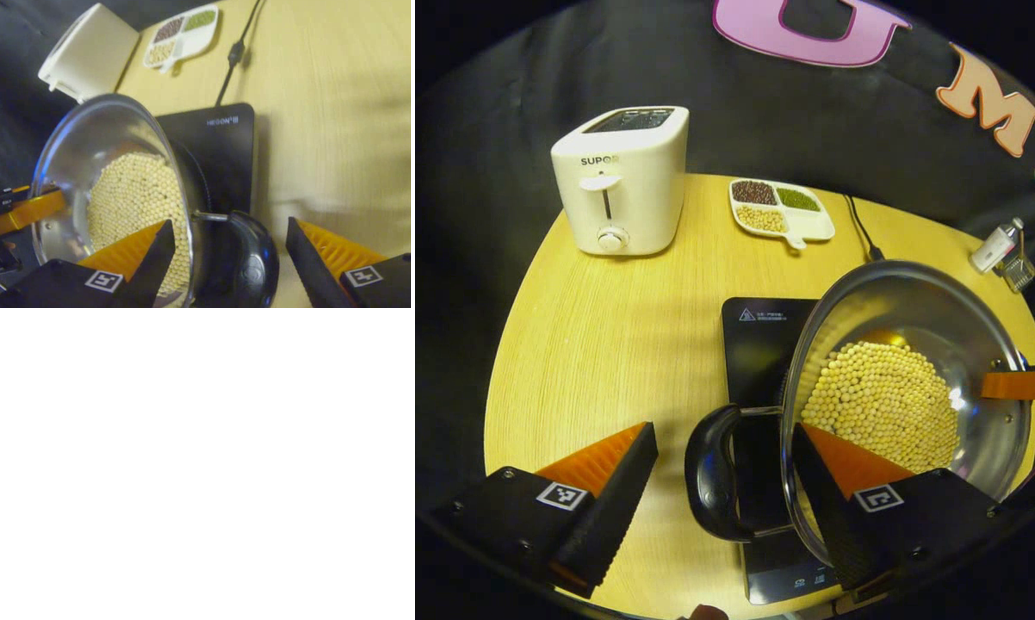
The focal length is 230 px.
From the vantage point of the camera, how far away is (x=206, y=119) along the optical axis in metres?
0.233

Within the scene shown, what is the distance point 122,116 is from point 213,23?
26.9 cm

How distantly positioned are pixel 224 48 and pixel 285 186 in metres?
0.264

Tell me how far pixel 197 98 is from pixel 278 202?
0.663ft

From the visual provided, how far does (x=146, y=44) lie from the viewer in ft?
1.499

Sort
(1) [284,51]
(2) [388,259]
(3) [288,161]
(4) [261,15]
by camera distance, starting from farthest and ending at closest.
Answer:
(4) [261,15] > (1) [284,51] > (3) [288,161] > (2) [388,259]

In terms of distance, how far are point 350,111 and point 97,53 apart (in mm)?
474

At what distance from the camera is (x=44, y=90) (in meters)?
0.717

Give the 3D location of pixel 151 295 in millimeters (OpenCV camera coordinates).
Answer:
(-31, 86, 93)

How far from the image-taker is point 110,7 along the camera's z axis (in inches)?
15.50

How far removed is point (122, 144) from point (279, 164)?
184mm

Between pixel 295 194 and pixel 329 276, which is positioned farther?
pixel 295 194

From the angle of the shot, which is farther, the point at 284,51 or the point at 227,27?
the point at 227,27

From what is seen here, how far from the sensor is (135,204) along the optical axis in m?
0.237

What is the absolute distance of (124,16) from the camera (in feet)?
1.411

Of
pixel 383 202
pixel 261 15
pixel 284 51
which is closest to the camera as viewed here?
pixel 383 202

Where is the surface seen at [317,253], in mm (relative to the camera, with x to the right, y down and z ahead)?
(56, 61, 94)

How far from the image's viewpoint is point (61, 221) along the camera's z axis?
26.9 cm

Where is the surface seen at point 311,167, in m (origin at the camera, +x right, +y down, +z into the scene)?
(0.109, 0.018, 0.211)

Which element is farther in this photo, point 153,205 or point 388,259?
point 153,205

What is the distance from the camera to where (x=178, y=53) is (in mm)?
355

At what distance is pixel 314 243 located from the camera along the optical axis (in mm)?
104

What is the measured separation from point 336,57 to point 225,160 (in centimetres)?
20.5
